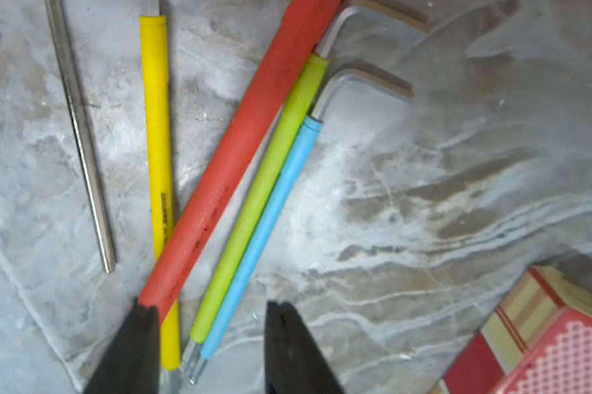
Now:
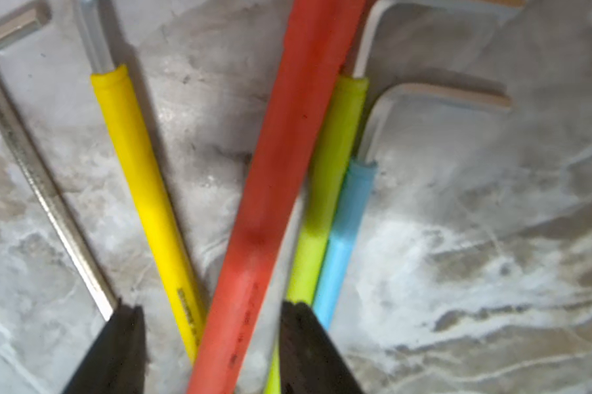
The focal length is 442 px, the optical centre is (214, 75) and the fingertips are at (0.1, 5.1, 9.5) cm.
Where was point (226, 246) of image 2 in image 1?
[202, 171]
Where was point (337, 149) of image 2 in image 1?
[298, 108]
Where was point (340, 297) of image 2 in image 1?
[277, 224]
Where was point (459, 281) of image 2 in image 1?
[361, 223]
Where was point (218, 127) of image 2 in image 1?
[219, 76]
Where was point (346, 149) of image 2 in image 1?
[304, 109]
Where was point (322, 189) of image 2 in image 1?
[283, 133]
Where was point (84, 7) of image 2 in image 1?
out of view
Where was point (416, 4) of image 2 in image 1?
[368, 18]
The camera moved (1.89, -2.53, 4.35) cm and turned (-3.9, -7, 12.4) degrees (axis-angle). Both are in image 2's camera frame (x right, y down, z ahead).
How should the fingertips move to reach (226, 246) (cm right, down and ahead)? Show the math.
Match in image 1: (202, 171)
Lens distortion: small
Corrected for the turn = (202, 171) rotated by (3.9, 7, -12.4) degrees = (273, 135)
Parallax in y = 135 - 246 = -111 px
Pixels from centre = 135 - 75 = 60 px
Depth = (focal length * move down - pixels from centre * move ahead) / parallax = (442 * (-2.53) - 60 * 4.35) / (-111) = (-1118.26 - 261) / (-111) = -1379.26 / (-111) = 12.4 cm
Right of the camera ≈ 0.3 cm
Down from the camera ≈ 4.5 cm
Offset = (right, down, depth) - fingertips = (0.3, 4.5, 12.4) - (0.1, 5.1, 9.5) = (0.2, -0.6, 2.9) cm
Would the fingertips close on that exact spot? no
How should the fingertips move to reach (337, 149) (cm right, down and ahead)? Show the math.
Match in image 1: (298, 108)
Lens distortion: small
Corrected for the turn = (298, 108) rotated by (3.9, 7, -12.4) degrees = (357, 53)
Parallax in y = 53 - 149 = -96 px
Pixels from centre = 53 - 75 = -22 px
Depth = (focal length * move down - pixels from centre * move ahead) / parallax = (442 * (-2.53) - (-22) * 4.35) / (-96) = (-1118.26 - (-95.7)) / (-96) = -1022.56 / (-96) = 10.7 cm
Right of the camera = (x - centre x) * depth / focal length = (337 - 214) * 10.7 / 442 = 3.0 cm
Down from the camera = (y - centre y) * depth / focal length = (149 - 75) * 10.7 / 442 = 1.8 cm
Offset = (right, down, depth) - fingertips = (3.0, 1.8, 10.7) - (0.1, 5.1, 9.5) = (2.9, -3.3, 1.2) cm
Would the fingertips close on that exact spot? no
